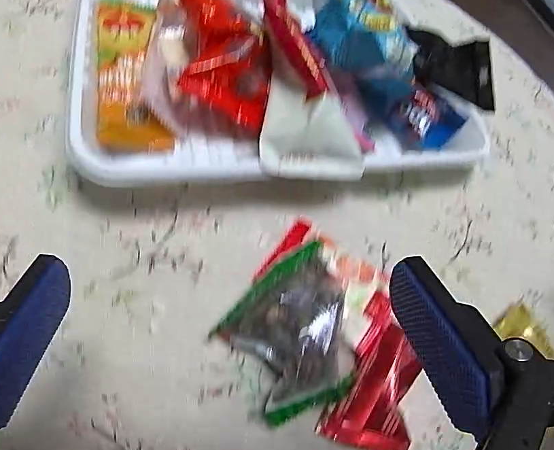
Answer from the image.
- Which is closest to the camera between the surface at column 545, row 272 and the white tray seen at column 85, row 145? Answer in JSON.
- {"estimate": "white tray seen at column 85, row 145"}
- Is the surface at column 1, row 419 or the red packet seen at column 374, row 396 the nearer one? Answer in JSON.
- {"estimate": "surface at column 1, row 419"}
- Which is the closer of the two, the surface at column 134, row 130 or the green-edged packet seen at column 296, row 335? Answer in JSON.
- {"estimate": "green-edged packet seen at column 296, row 335"}
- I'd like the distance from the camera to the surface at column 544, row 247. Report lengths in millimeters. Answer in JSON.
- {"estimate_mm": 292}
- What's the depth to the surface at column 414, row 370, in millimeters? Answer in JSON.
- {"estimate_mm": 195}
